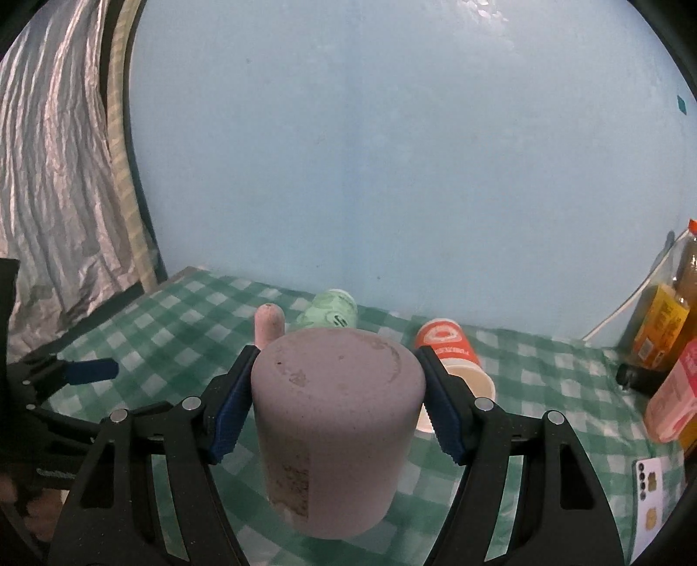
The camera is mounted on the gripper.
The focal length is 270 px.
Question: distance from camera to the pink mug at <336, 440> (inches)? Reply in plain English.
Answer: Measured from the camera, the pink mug at <336, 440> is 2.7 inches away.

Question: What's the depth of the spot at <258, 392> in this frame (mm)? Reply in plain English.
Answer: From the lens, the spot at <258, 392> is about 82 millimeters away.

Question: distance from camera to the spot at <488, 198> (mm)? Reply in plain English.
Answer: Along the camera's viewing axis, the spot at <488, 198> is 286 millimeters out.

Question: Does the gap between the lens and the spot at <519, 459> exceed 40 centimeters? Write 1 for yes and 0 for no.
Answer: 0

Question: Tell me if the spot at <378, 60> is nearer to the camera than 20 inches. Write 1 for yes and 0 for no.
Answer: 1

